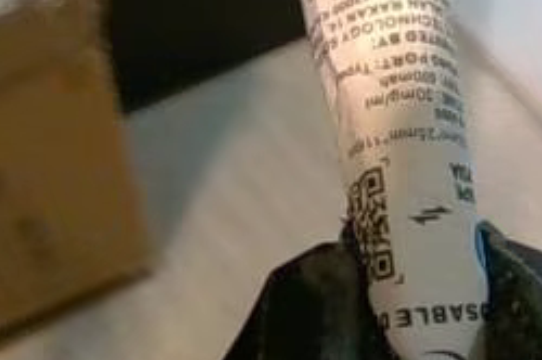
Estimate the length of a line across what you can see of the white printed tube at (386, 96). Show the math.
Physical size ≈ 1.5 cm
Endpoints: (328, 105), (459, 87)
Apparent size = √((459 - 328)² + (105 - 87)²) = 132 px
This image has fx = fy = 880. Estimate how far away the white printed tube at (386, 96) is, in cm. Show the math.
Depth = focal length × physical size / apparent size = 880 × 1.5 / 132 = 10.0 cm
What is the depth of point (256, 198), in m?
0.900
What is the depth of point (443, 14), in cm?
10.0
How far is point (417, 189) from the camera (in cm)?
8.7
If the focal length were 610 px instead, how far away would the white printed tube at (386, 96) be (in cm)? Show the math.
Depth = focal length × physical size / apparent size = 610 × 1.5 / 132 = 6.9 cm
